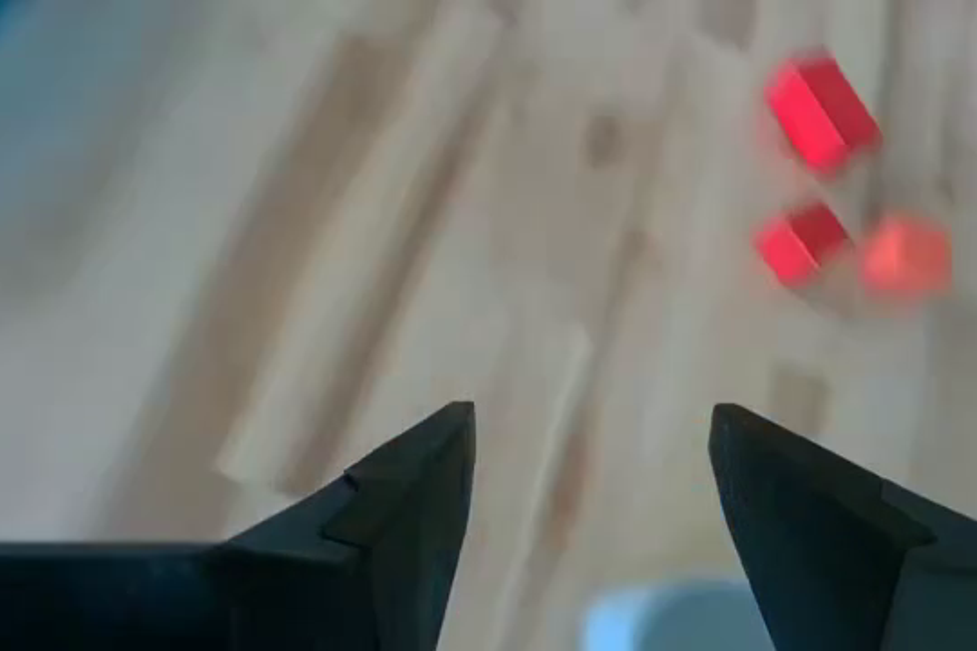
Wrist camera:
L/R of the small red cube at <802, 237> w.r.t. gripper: right
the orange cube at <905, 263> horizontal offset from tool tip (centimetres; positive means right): +17.1
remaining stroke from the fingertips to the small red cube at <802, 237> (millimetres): 192
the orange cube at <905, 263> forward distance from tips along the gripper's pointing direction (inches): 7.7
